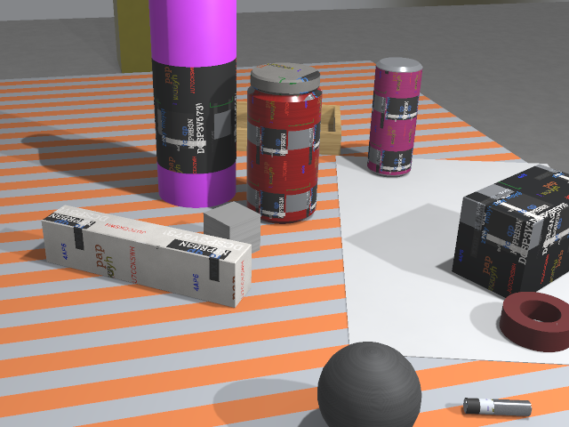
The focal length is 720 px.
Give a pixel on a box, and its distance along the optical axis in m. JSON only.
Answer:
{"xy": [149, 254], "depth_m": 0.622}

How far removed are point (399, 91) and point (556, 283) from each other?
0.28 m

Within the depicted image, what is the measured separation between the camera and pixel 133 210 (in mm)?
774

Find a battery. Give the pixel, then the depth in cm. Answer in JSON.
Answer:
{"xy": [497, 406], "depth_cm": 50.0}

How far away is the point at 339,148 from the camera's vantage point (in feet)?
3.05

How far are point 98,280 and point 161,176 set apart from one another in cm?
17.8

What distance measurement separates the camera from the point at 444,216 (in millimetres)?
782

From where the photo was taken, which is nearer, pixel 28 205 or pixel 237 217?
pixel 237 217

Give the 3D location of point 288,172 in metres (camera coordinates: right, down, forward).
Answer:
(0.004, -0.041, 0.724)

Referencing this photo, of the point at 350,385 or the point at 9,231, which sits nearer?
the point at 350,385

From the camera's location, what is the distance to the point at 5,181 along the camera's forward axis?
831 millimetres

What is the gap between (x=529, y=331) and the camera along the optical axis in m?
0.57

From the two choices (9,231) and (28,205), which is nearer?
(9,231)

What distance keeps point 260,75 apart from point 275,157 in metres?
0.08

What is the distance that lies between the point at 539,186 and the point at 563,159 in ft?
7.26

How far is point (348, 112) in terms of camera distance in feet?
3.58

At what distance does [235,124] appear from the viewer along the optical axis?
0.78 metres

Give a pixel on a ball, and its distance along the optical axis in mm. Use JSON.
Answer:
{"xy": [369, 388], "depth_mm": 439}

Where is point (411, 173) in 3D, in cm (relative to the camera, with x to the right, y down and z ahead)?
(15.4, -4.9, 88.7)

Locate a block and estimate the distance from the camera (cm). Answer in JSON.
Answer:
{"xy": [234, 224], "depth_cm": 66.7}

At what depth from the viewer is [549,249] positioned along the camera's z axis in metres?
0.64
